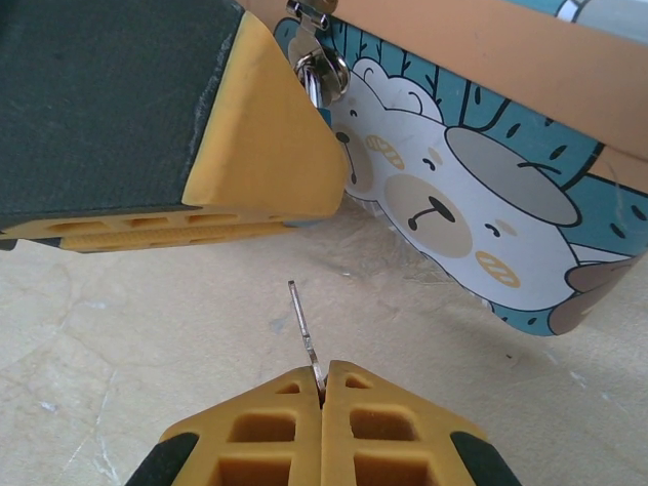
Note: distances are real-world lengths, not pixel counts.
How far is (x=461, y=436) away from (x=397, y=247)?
0.10m

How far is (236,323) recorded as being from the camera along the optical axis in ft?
0.55

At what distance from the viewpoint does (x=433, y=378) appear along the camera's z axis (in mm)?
136

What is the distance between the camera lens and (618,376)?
121 mm

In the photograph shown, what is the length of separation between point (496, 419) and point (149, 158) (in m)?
0.12

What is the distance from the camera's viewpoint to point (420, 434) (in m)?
0.06

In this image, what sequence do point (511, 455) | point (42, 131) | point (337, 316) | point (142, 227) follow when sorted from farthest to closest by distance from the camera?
1. point (337, 316)
2. point (511, 455)
3. point (142, 227)
4. point (42, 131)

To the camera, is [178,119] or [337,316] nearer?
[178,119]

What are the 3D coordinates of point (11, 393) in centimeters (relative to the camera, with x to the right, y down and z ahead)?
(-14.4, 6.9, 18.4)

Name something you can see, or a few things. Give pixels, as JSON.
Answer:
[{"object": "thin metal key", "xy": [304, 325]}]

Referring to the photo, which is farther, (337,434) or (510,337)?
(510,337)

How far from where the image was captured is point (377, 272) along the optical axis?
0.524 feet

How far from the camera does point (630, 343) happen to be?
0.408 feet

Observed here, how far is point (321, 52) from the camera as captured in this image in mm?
96

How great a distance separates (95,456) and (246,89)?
16.3 centimetres

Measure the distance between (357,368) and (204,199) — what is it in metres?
0.05

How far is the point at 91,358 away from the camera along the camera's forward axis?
0.18 meters

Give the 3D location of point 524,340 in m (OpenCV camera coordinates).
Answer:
(0.067, 0.033, 0.133)
